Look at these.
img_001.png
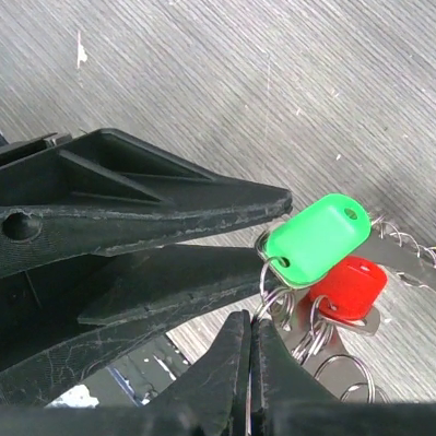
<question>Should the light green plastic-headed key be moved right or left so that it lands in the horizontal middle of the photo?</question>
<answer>left</answer>
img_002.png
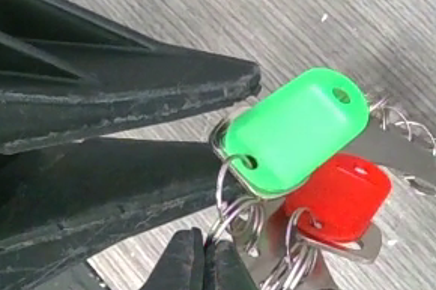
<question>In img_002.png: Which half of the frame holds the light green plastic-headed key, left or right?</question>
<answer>right</answer>
